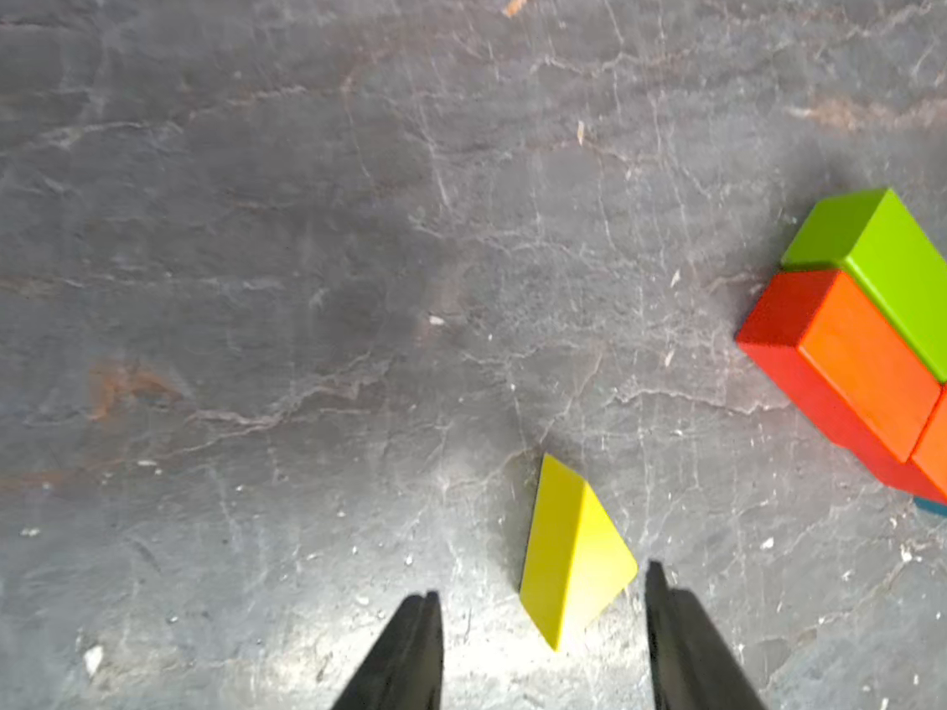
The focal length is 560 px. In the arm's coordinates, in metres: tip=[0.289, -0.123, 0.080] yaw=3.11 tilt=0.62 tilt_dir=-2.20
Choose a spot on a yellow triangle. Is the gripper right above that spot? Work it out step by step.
Yellow triangle: at (575, 557)
Spot straight below the gripper: (449, 514)
Gap right in the image ≈ 0.028 m
Gap up in the image ≈ -0.007 m
Image right, in the arm's axes = (cos(yaw), sin(yaw)) = (cos(3.11), sin(3.11)) = (-1.000, 0.032)
Image up, in the arm's axes = (-sin(yaw), cos(yaw)) = (-0.032, -1.000)
Move = gap right × image right + gap up × image up = 0.028 × (-1.000, 0.032) + (-0.007) × (-0.032, -1.000) = (-0.028, 0.008) m
Goal = tip + move = (0.289, -0.123) + (-0.028, 0.008) = (0.261, -0.115) m
Length of the move = √((-0.028)² + 0.008²) = 0.029 m
Lined up (within 0.02 m)? 0.029 ≥ 0.02, so no
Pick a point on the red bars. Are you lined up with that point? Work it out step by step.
Red bars: at (860, 385)
Spot straight below the gripper: (449, 514)
Gap right in the image ≈ 0.123 m
Gap up in the image ≈ 0.032 m
Image right, in the arm's axes = (cos(yaw), sin(yaw)) = (cos(3.11), sin(3.11)) = (-1.000, 0.032)
Image up, in the arm's axes = (-sin(yaw), cos(yaw)) = (-0.032, -1.000)
Move = gap right × image right + gap up × image up = 0.123 × (-1.000, 0.032) + 0.032 × (-0.032, -1.000) = (-0.124, -0.028) m
Goal = tip + move = (0.289, -0.123) + (-0.124, -0.028) = (0.165, -0.151) m
Length of the move = √((-0.124)² + (-0.028)²) = 0.127 m
Lined up (within 0.02 m)? 0.127 ≥ 0.02, so no
